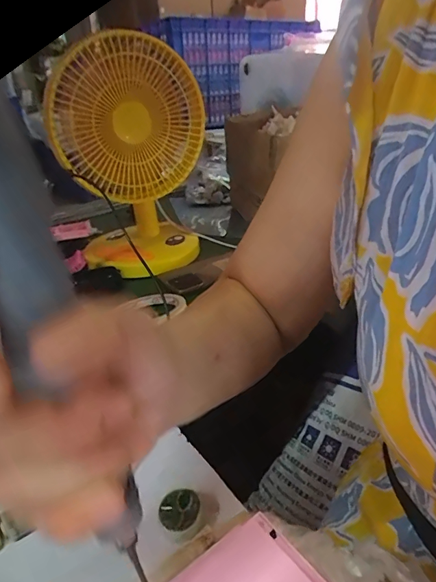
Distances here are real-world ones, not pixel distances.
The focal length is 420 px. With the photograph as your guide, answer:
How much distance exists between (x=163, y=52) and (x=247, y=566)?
0.583 meters

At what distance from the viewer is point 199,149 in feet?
2.197

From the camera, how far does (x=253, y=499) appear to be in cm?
93.3

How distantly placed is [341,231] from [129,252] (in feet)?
1.592

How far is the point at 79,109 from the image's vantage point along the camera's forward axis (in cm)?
54.6

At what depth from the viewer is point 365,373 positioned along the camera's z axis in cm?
25.3

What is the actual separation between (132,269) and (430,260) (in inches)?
20.26

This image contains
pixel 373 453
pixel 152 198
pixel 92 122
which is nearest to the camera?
pixel 373 453

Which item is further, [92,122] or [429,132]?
[92,122]

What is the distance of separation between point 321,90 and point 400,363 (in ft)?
0.608

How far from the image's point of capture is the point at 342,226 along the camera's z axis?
0.840 ft

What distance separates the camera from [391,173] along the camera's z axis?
0.223 meters

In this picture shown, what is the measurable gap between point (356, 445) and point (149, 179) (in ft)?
2.050

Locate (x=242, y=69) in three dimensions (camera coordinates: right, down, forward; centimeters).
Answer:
(7.6, -68.6, 131.2)

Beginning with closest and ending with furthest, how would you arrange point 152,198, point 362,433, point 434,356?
point 434,356 < point 152,198 < point 362,433

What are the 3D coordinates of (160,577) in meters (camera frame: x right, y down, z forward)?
(-0.032, 0.158, 0.234)

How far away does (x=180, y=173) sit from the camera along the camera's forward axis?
0.671 meters

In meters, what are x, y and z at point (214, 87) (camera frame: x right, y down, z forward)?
(-0.016, -0.882, 1.833)

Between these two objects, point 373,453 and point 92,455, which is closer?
point 92,455

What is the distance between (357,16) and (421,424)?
198 mm

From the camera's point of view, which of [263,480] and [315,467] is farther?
[263,480]

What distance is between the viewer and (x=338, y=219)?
0.256m

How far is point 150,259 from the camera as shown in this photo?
0.656 m
